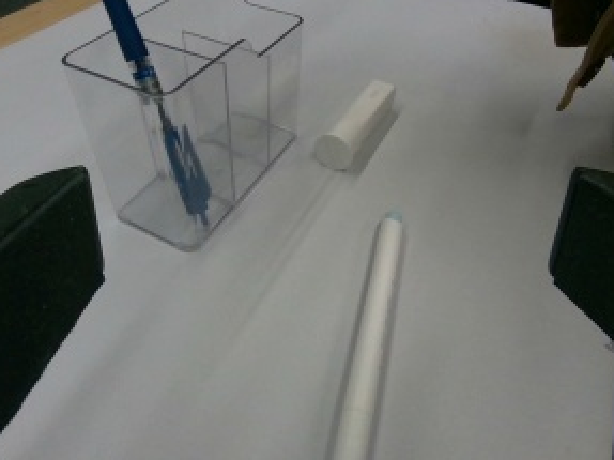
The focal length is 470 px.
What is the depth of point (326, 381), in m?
0.210
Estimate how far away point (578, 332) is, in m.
0.231
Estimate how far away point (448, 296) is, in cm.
24.4
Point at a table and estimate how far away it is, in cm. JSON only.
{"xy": [490, 330], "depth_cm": 23.0}
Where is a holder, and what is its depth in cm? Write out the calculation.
Location: (259, 110)
Edges: (101, 166), (297, 61)
Size in the image = sqrt((297 - 101)^2 + (166 - 61)^2) = 222 px
Real size ≈ 12.8 cm
Depth = focal length * real size / size in the image = 470 * 12.8 / 222 = 27.1 cm
